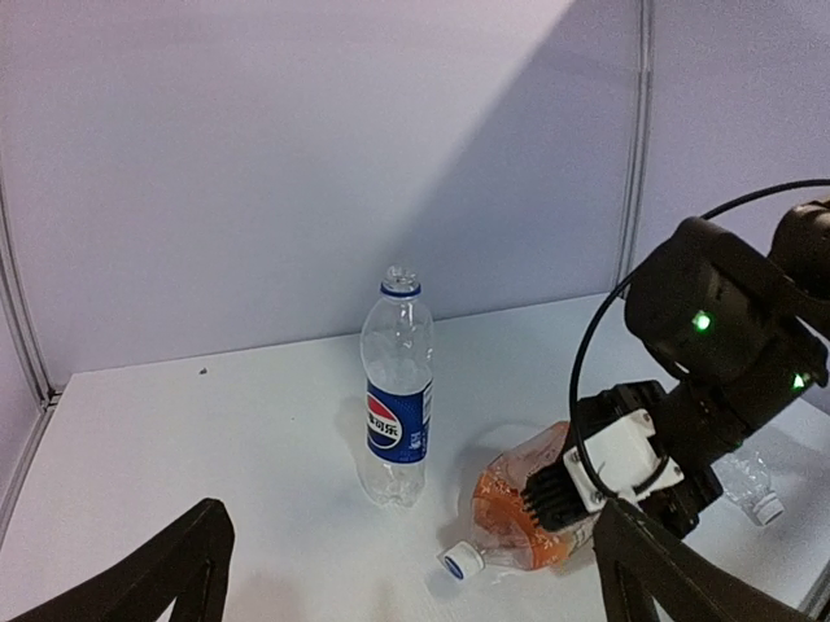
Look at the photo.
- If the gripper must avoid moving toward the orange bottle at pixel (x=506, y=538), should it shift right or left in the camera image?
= left
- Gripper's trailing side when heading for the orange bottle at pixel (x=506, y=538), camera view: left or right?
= left
